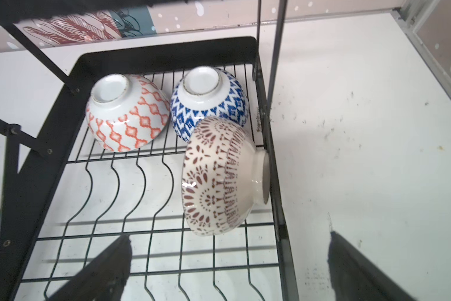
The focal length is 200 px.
In a 1x2 grid whose cells are indexed by decreasing x, which cell contains the orange-red lattice-pattern ceramic bowl located at (129, 116), column 0 or column 1?
column 1
Moving the orange-red lattice-pattern ceramic bowl located at (129, 116) which way, left or right, would make it more off-centre in the picture?
left
